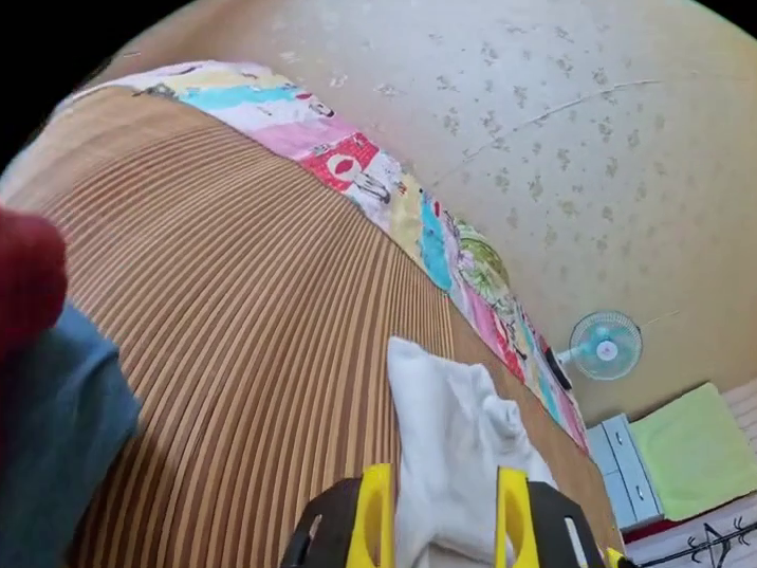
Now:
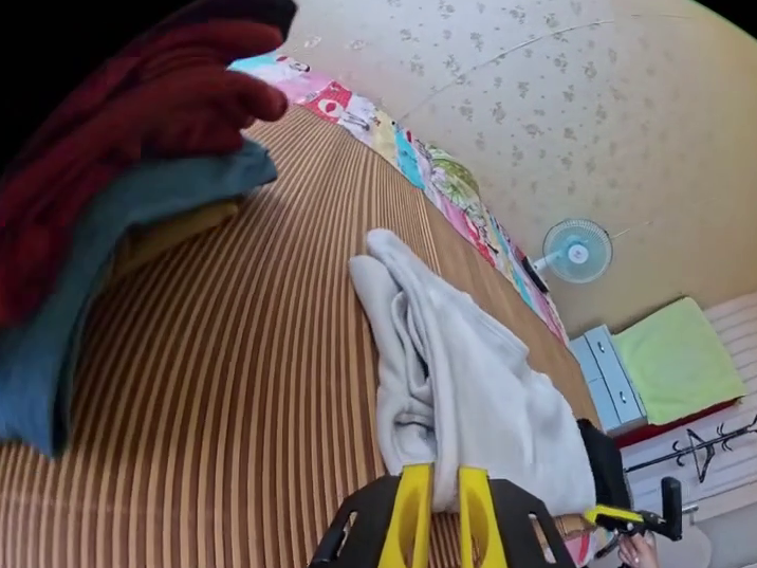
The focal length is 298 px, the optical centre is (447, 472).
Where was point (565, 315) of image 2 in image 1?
[584, 407]
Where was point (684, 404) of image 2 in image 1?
[702, 499]
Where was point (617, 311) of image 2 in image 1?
[639, 401]
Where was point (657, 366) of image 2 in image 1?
[675, 458]
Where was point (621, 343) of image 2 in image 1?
[638, 432]
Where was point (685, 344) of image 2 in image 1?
[705, 434]
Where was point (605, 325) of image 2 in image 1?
[623, 413]
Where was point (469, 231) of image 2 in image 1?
[497, 336]
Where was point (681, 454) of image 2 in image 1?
[697, 550]
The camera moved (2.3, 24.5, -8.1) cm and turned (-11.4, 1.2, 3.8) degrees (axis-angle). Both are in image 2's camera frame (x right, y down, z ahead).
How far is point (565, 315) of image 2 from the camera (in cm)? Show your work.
Match in image 1: (584, 407)
Lens distortion: too large to triangulate
Depth by eye ≈ 207.2 cm
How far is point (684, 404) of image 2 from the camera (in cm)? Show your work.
Match in image 1: (702, 499)
Lens distortion: too large to triangulate
Depth by eye ≈ 183.0 cm
